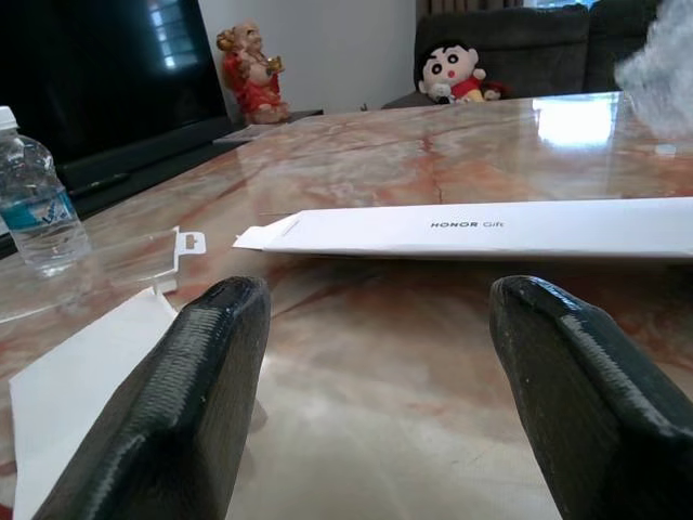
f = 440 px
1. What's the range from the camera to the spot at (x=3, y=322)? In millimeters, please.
315 mm
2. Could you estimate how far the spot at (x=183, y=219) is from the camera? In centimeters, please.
45.8 cm
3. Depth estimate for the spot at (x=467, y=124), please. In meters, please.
0.666 m
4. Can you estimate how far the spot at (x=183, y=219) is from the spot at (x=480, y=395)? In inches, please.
14.5 in
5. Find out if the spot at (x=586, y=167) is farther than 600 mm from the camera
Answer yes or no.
no
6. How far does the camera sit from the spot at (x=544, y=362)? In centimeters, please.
7.6 cm
